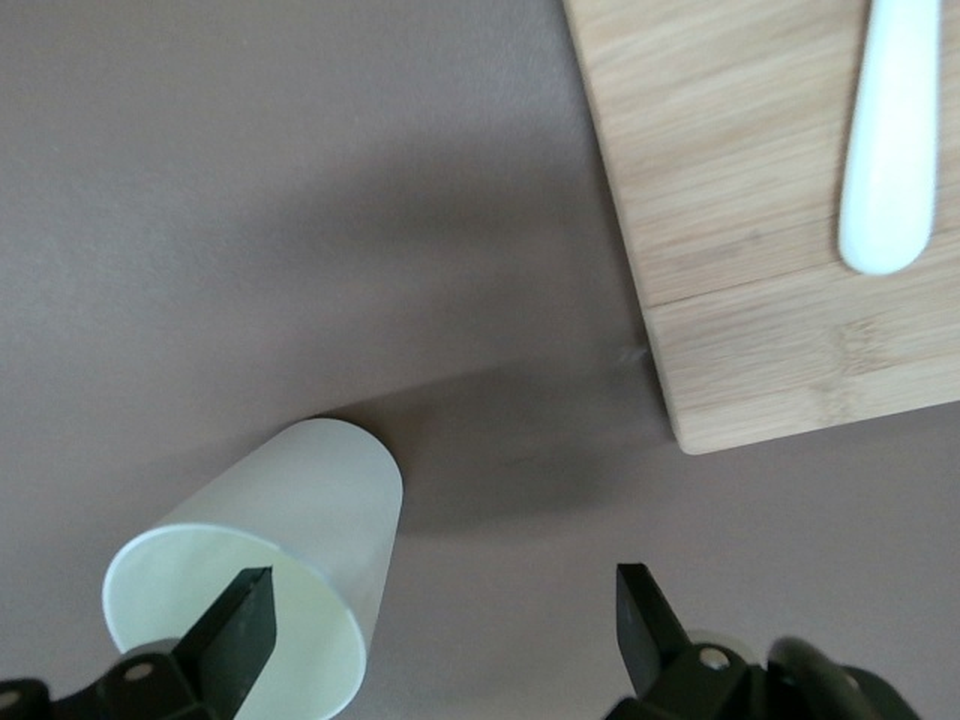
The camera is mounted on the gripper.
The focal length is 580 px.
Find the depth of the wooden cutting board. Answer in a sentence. The photo places the wooden cutting board at a depth of 6.2 inches.
